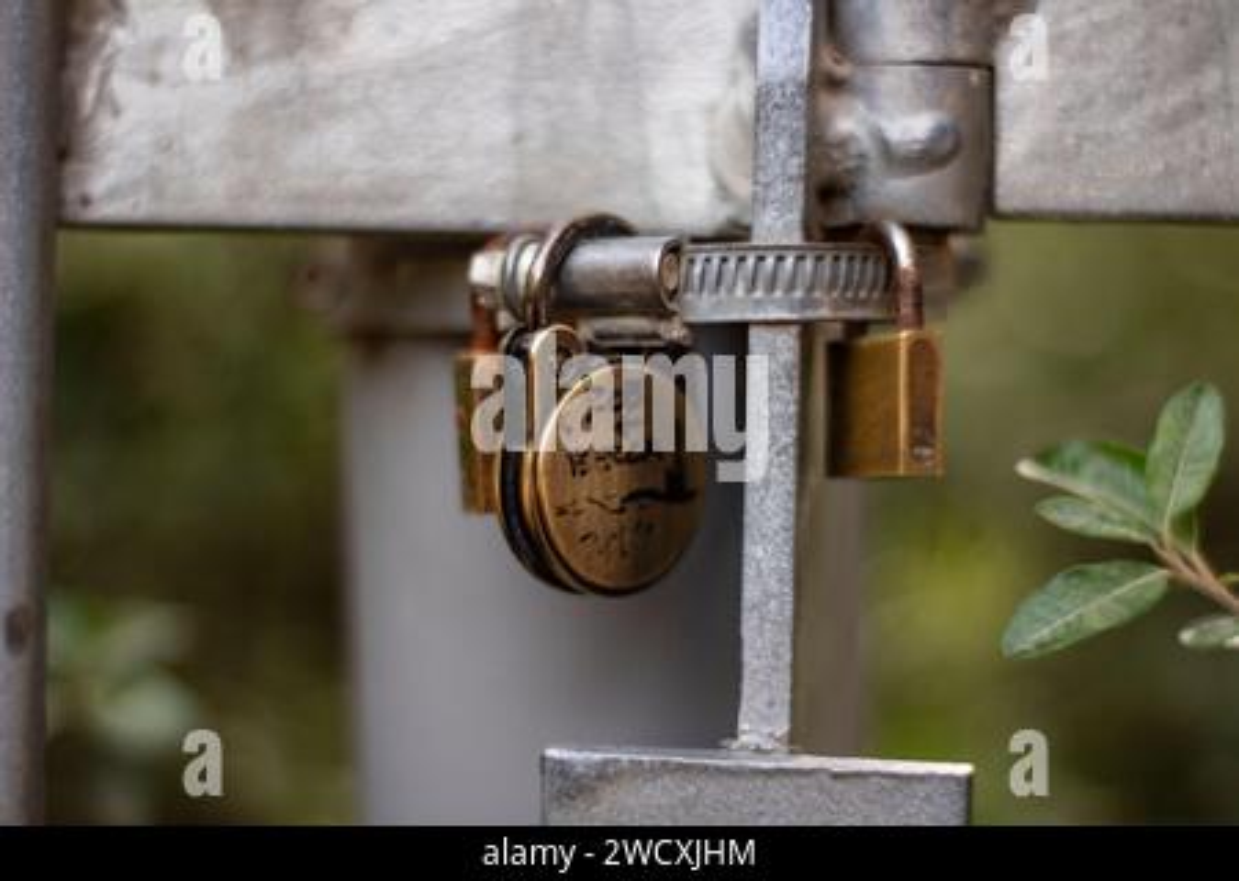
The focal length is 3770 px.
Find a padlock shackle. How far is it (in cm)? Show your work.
Pixel: (901, 271)
Edges: (887, 221), (918, 328)
Span in the image = sqrt((918 - 887)^2 + (328 - 221)^2) = 111 px
Physical span ≈ 1.7 cm
Depth = focal length * physical span / span in the image = 3770 * 1.7 / 111 = 57.7 cm
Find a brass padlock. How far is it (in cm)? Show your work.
Pixel: (568, 417)
Edges: (546, 235), (612, 596)
Span in the image = sqrt((612 - 546)^2 + (596 - 235)^2) = 367 px
Physical span ≈ 5.5 cm
Depth = focal length * physical span / span in the image = 3770 * 5.5 / 367 = 56.5 cm
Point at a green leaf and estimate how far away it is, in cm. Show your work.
Pixel: (1083, 607)
Edges: (1003, 640), (1166, 571)
Span in the image = sqrt((1166 - 1003)^2 + (640 - 571)^2) = 177 px
Physical span ≈ 2.6 cm
Depth = focal length * physical span / span in the image = 3770 * 2.6 / 177 = 55.4 cm
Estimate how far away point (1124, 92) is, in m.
0.577
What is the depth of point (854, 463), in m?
0.569
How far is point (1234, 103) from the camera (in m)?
0.579
